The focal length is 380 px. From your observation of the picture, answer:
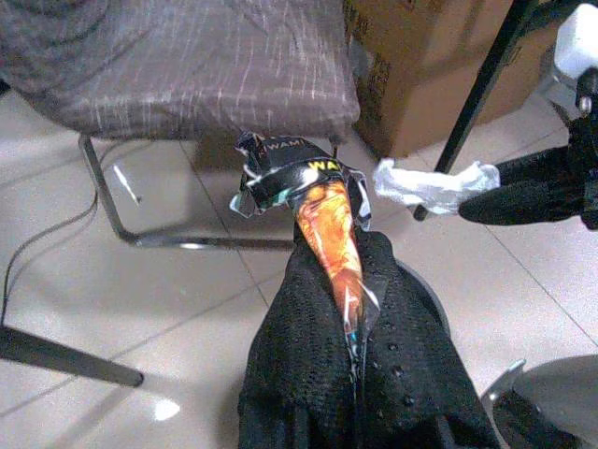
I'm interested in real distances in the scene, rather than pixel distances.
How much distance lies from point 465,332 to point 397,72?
562mm

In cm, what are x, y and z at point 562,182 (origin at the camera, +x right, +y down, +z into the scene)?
(14.8, -2.5, 21.5)

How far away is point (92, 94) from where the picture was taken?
0.501 metres

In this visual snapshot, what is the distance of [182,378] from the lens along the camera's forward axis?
717mm

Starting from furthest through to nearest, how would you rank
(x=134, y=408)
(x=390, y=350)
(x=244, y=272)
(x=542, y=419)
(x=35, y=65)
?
(x=244, y=272), (x=134, y=408), (x=35, y=65), (x=542, y=419), (x=390, y=350)

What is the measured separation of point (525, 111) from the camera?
1082 mm

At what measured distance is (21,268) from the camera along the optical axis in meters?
0.814

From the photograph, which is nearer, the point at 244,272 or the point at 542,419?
the point at 542,419

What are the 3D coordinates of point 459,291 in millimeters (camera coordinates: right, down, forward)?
(345, 144, 836)

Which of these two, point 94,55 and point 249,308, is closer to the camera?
point 94,55

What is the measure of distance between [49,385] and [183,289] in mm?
289

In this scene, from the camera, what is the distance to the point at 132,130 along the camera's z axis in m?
0.532

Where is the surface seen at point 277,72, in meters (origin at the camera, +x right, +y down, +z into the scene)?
(-0.035, -0.209, 0.516)

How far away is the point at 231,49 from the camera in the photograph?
543mm

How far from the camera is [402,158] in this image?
38.83 inches

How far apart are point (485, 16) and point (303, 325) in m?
0.813

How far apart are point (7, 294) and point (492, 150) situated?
119.8 cm

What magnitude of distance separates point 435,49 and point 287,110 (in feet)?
1.234

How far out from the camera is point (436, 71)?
76.1 centimetres

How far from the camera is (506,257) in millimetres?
874

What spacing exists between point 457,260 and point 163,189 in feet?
2.363

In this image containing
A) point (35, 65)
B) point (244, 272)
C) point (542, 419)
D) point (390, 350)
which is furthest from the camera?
point (244, 272)
